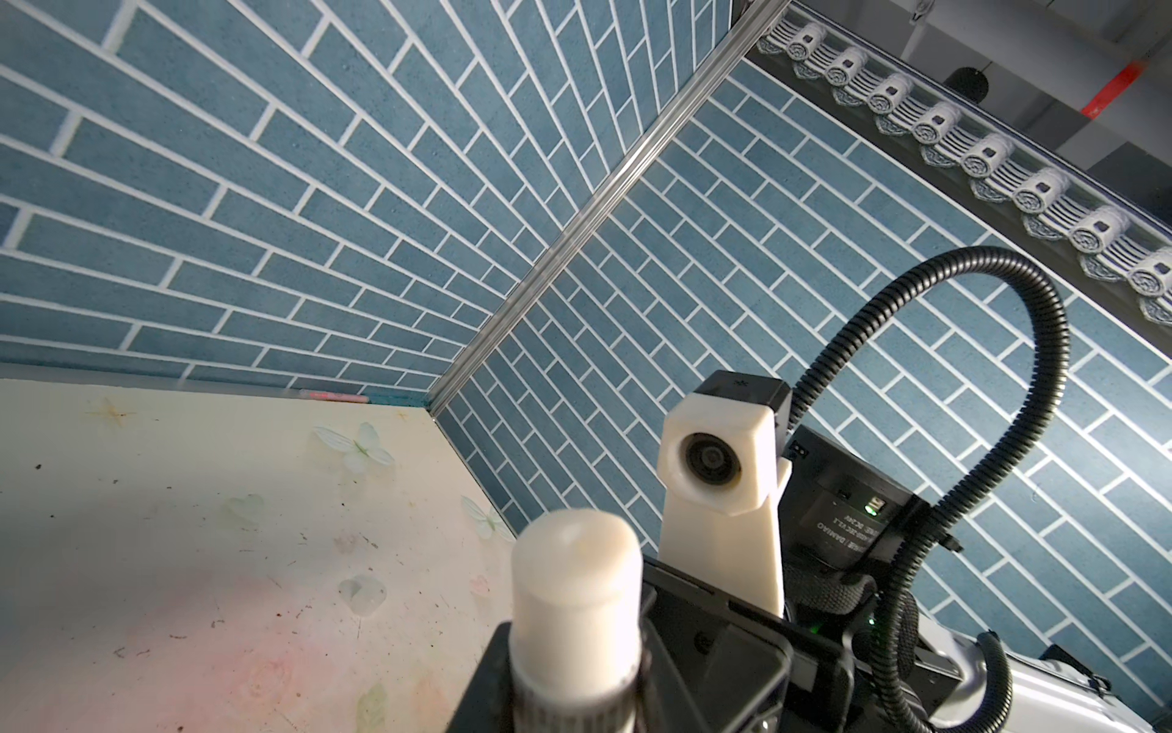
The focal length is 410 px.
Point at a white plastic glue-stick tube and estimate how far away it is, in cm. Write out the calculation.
Position in the image: (575, 647)
Endpoints: (513, 620), (638, 621)
Size in the image = √((638 - 513)² + (621 - 620)²) = 125 px
Real size ≈ 2.1 cm
Depth = focal length · real size / size in the image = 410 · 2.1 / 125 = 6.9 cm
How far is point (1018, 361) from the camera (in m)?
0.558
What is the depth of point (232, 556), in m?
0.371
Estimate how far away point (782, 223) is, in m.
0.666
